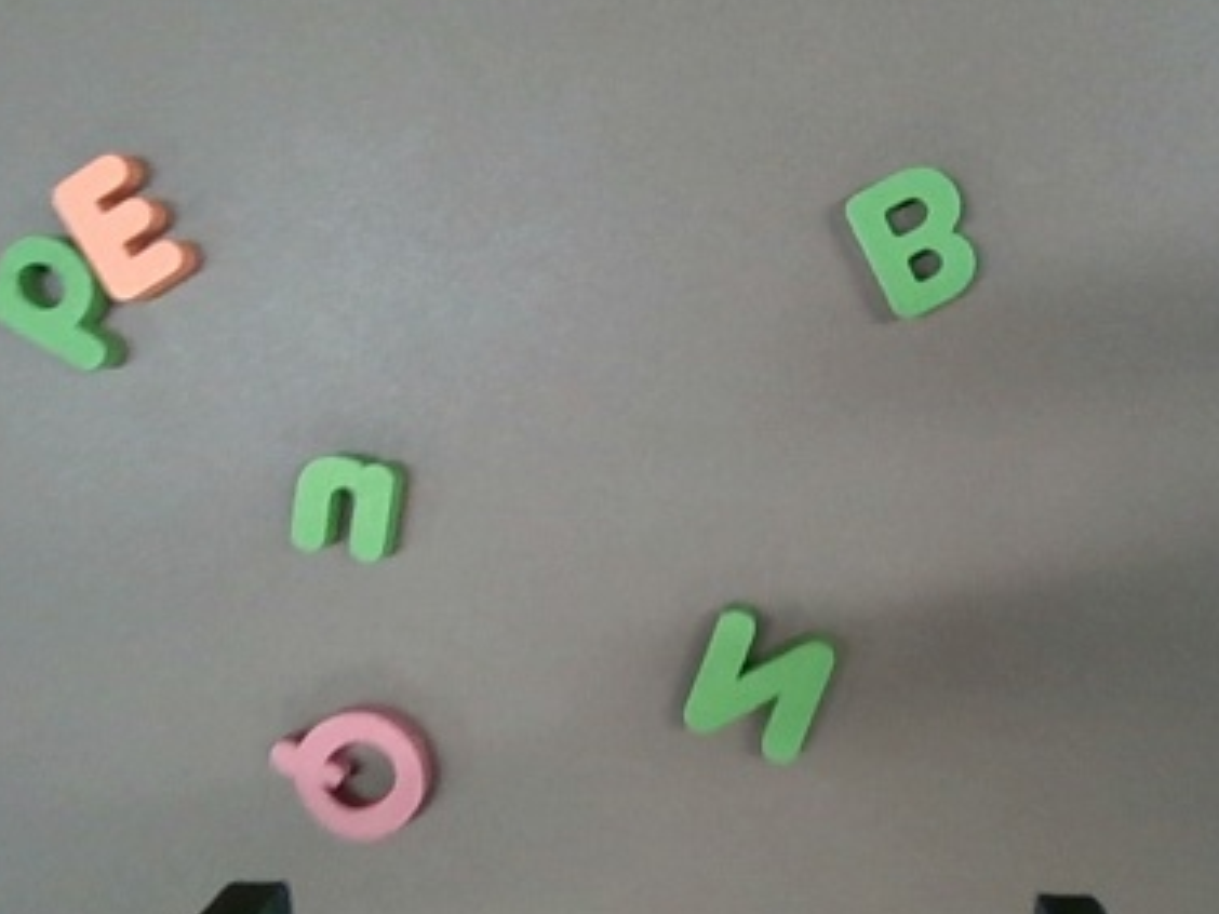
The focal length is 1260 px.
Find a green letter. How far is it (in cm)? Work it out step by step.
Location: (922, 264)
Edge pixels: (888, 177), (949, 299)
Apparent size = √((949 - 888)² + (299 - 177)²) = 136 px
Real size ≈ 3.1 cm
Distance = focal length × real size / apparent size = 1260 × 3.1 / 136 = 28.7 cm
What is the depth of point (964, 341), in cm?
29.9
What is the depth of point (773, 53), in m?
0.292
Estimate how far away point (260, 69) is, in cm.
29.6
